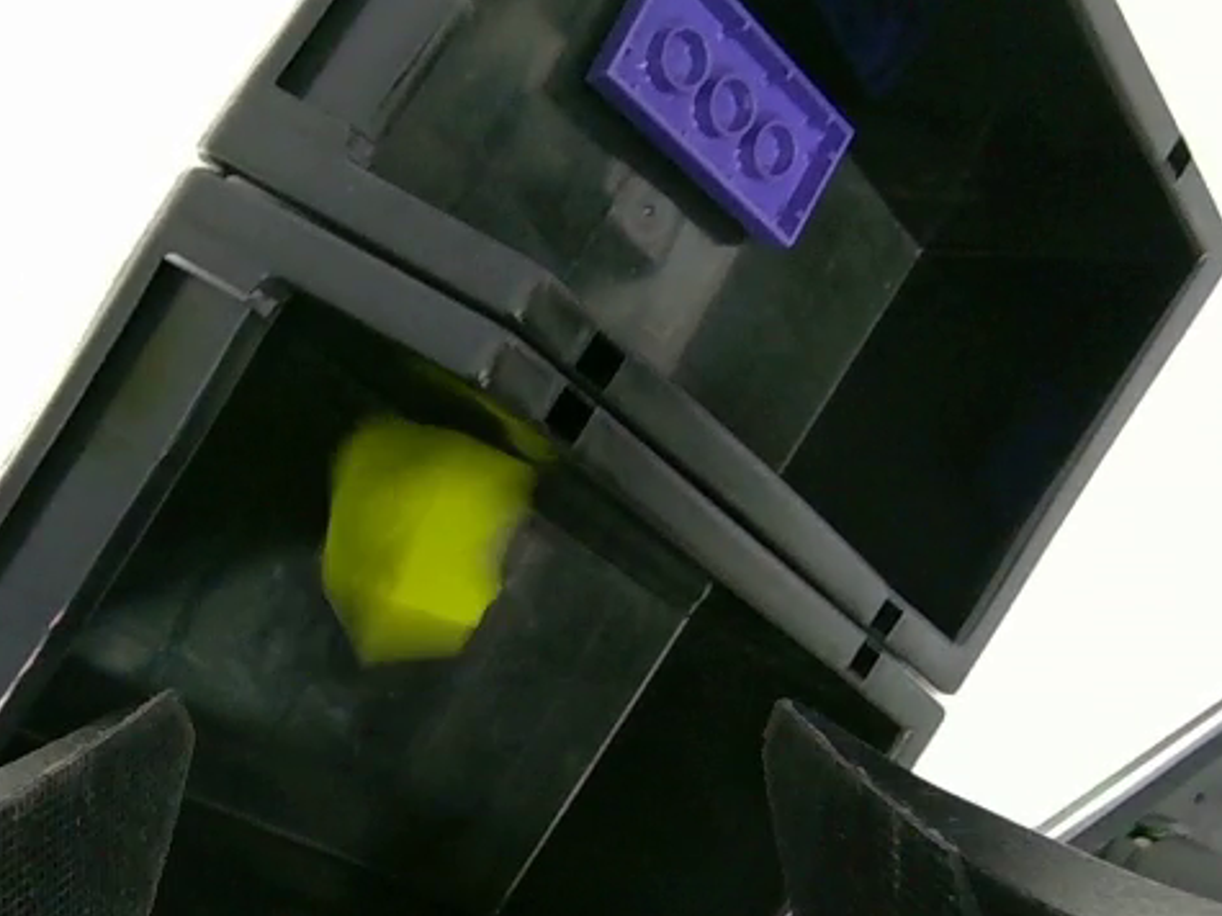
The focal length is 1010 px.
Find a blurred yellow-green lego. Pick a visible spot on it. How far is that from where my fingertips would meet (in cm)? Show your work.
Where the fingertips would meet: pixel (473, 715), depth ≈ 14.9 cm
Blurred yellow-green lego: pixel (420, 533), depth ≈ 17.9 cm
Ahead = object depth − fingertip depth = 17.9 − 14.9 = 3.0 cm
Right of the fingertips ≈ -1.1 cm
Down from the fingertips ≈ -2.9 cm
Total distance = √(ahead² + right² + down²) = √(3.0² + (-1.1)² + (-2.9)²) = 4.3 cm
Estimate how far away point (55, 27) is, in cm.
17.1
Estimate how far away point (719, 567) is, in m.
0.176
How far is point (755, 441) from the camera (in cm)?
26.8
